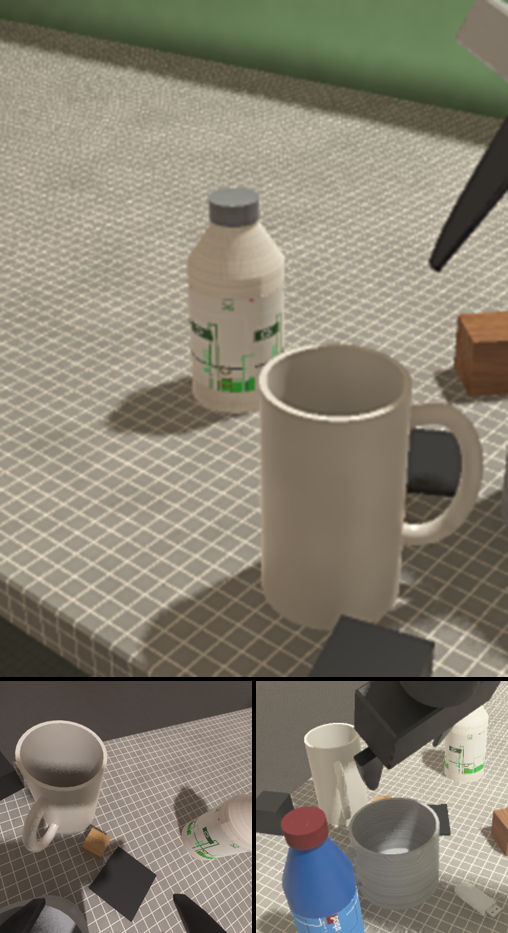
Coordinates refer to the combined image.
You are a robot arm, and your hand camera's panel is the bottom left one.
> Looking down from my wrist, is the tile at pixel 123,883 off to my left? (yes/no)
No
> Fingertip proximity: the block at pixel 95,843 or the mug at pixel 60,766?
The block
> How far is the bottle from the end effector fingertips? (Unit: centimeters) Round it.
About 14 cm
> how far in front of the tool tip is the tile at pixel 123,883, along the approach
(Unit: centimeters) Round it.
About 9 cm
